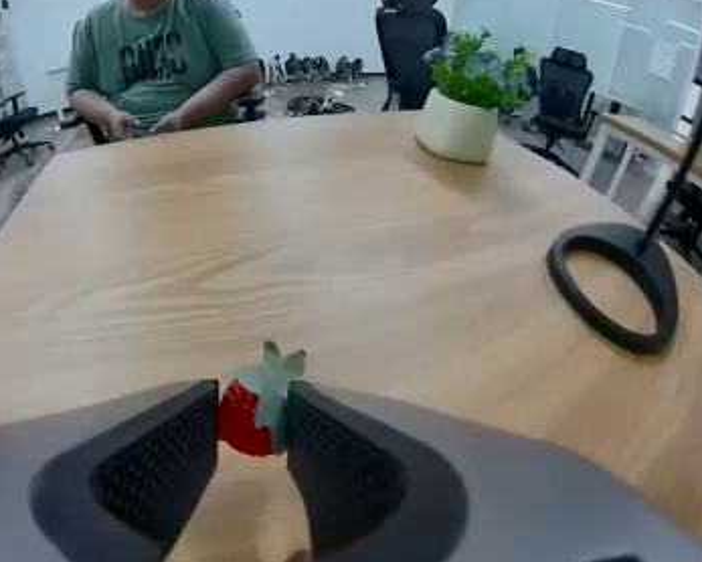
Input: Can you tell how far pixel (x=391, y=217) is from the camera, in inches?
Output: ~11.9 in
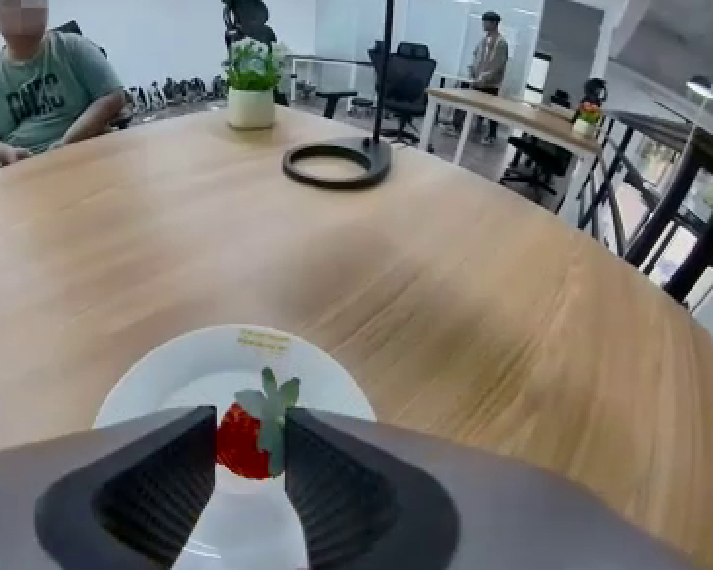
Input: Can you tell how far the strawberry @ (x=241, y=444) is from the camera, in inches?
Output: ~4.0 in
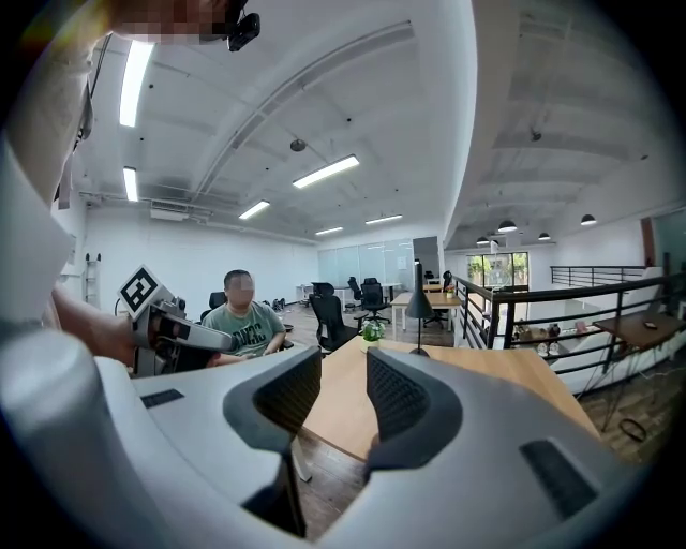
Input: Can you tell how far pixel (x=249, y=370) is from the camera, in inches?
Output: ~2.5 in
